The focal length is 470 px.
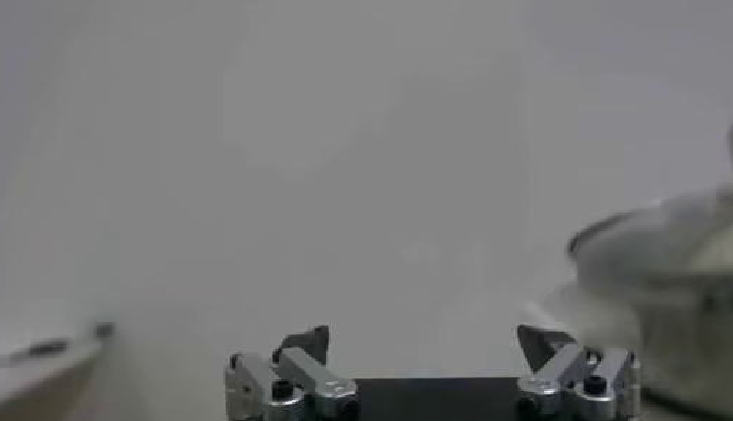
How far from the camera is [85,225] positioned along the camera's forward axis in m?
0.604

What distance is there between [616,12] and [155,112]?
58.5 centimetres

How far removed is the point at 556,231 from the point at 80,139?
60.2 centimetres

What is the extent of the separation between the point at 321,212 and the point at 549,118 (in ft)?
1.011

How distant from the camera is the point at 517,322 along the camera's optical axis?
582mm

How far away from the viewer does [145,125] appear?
60.0 centimetres

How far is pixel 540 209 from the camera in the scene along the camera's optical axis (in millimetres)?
580

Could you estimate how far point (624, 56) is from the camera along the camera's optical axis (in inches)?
22.39

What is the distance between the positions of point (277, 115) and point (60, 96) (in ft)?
0.871

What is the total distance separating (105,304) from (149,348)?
0.078m

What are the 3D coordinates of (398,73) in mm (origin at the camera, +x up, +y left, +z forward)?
(168, -41, 583)

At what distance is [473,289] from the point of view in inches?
23.00

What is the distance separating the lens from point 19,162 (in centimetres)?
60.7

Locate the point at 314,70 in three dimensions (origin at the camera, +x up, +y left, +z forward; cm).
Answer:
(17.1, 6.3, 58.8)

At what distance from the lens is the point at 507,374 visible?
0.582m

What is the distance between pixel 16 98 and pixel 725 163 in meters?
0.891

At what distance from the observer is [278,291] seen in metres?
0.594

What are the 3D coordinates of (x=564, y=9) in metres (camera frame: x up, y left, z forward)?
(0.249, -0.246, 0.571)
